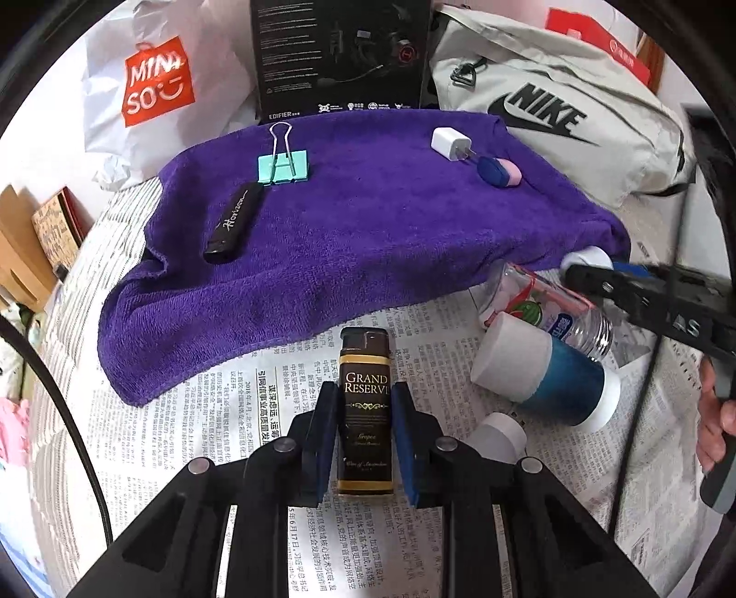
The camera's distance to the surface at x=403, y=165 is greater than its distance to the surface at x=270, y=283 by 10.8 centimeters.
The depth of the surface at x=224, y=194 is 19.9 centimeters.
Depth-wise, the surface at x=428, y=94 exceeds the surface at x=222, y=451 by 19.4 centimeters.
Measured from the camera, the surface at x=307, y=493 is 6.4 centimeters away.
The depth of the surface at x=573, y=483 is 9.5 centimeters.
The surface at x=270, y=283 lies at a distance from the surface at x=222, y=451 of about 8.1 centimeters.
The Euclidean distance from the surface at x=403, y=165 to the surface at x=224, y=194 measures 15.6 centimeters.
